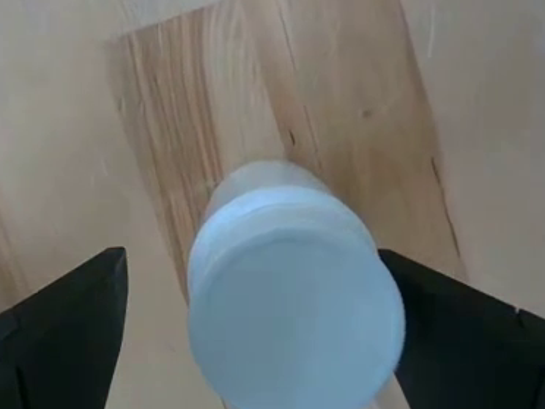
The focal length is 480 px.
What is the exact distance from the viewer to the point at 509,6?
141mm

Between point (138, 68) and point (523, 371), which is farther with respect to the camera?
point (138, 68)

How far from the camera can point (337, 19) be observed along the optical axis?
0.452ft

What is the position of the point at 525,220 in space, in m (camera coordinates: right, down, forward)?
(0.075, 0.005, 0.154)

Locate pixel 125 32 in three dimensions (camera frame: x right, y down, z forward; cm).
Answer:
(-4.3, -5.1, 13.3)

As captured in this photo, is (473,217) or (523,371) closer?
(523,371)

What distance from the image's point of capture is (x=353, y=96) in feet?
0.47

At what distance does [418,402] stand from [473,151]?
0.08 m

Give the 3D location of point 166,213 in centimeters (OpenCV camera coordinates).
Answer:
(-3.3, 0.3, 14.5)

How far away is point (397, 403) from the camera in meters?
0.16

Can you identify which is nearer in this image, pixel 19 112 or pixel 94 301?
pixel 94 301

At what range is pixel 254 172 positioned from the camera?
13.5 centimetres

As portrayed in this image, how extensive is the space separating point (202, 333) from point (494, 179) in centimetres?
11.0

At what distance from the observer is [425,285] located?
8.9cm

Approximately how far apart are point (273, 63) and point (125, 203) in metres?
0.06

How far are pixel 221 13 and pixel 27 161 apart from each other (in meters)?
0.07

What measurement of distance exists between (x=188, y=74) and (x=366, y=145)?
0.06 meters

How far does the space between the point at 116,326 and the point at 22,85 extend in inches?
3.37

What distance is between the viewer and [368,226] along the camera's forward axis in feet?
0.49

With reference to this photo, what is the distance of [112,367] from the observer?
0.09 meters

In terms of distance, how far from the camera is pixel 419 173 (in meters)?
0.15
